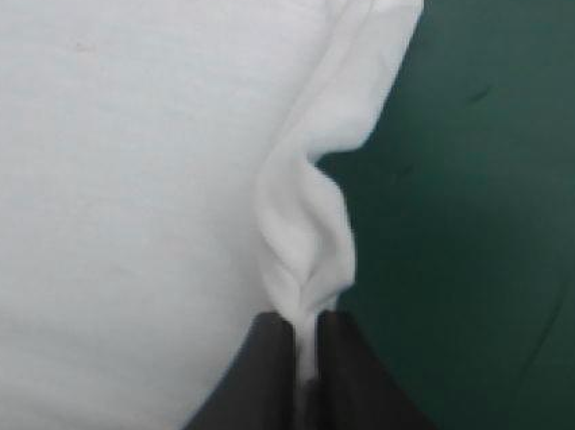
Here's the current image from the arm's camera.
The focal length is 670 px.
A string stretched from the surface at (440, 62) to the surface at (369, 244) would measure 2.2 inches.
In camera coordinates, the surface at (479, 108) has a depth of 7.5 inches.
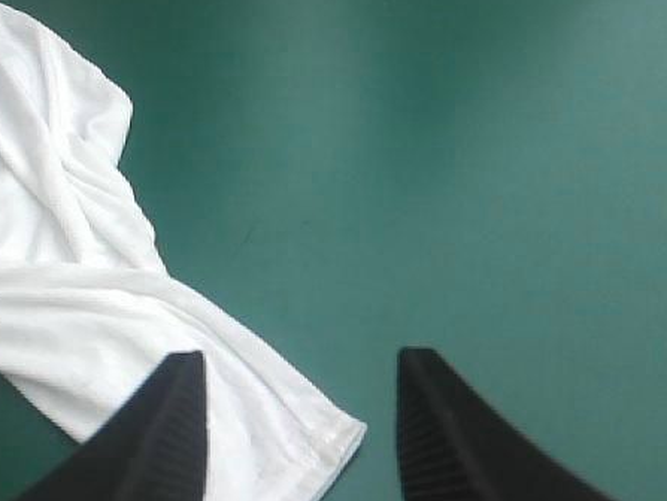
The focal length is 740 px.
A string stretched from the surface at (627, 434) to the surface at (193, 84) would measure 14.3 inches.
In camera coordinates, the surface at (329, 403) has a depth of 15.6 inches.
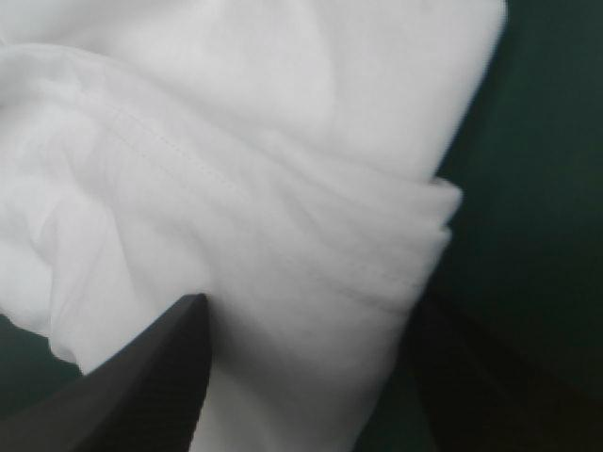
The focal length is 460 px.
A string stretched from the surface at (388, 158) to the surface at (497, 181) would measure 1.0 inches.
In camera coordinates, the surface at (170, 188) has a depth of 5.3 inches.
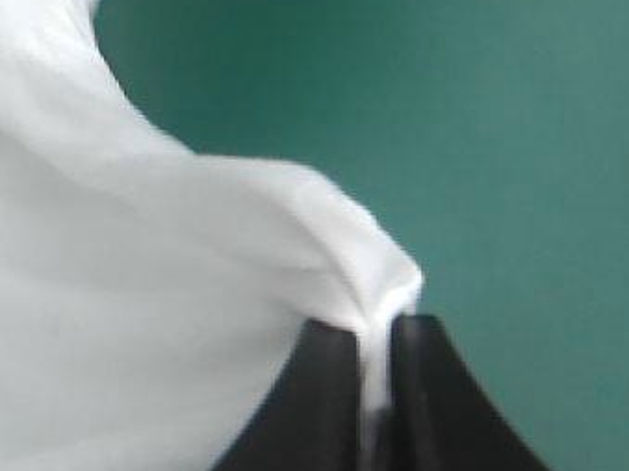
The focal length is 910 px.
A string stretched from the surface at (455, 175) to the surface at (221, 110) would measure 5.5 inches.
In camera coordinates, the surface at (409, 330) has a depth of 4.4 inches.
